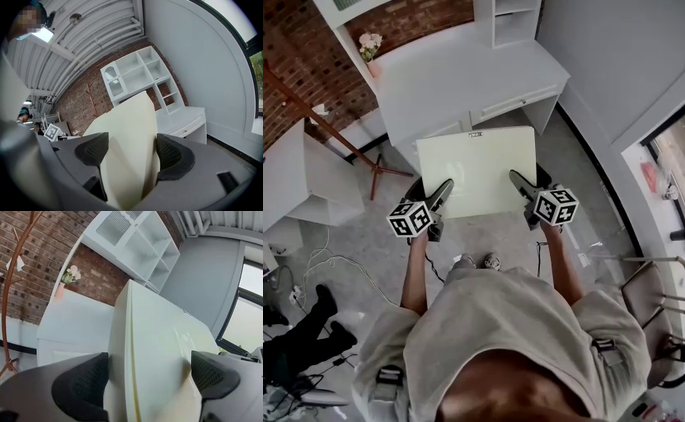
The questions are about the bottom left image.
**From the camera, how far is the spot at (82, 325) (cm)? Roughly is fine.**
76 cm.

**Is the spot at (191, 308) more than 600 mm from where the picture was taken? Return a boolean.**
True

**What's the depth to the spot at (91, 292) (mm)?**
1003 mm.

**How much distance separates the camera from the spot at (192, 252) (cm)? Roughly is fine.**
113 cm.

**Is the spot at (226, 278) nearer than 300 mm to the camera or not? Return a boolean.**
False

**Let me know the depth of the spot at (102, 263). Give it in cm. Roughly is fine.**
90 cm.

